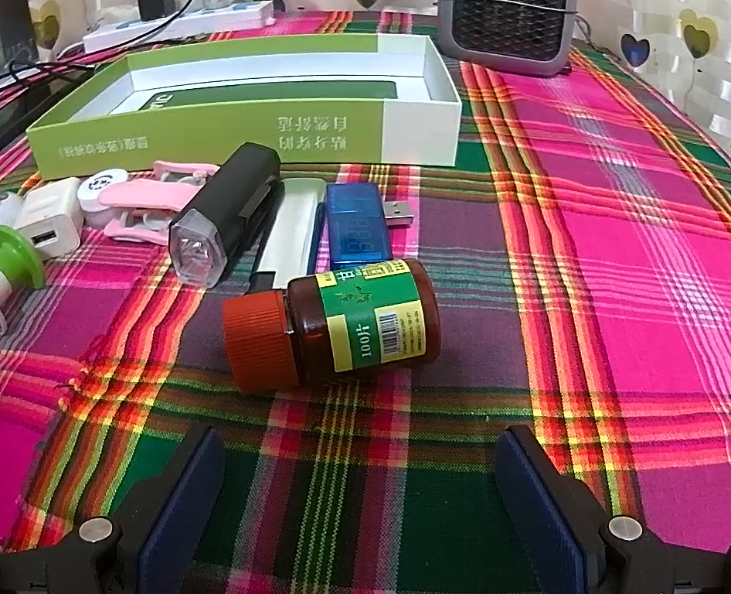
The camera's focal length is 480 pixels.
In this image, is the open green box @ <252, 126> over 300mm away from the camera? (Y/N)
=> N
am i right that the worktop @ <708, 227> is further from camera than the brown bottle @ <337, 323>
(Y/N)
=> Y
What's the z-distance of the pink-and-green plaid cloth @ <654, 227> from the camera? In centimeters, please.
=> Roughly 20.3cm from the viewpoint.
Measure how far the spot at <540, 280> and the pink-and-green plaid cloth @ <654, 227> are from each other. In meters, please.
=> About 0.087m, straight-line.
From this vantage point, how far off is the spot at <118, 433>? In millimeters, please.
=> The camera is 121mm from the spot at <118, 433>.
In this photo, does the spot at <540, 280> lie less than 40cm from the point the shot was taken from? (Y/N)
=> Y
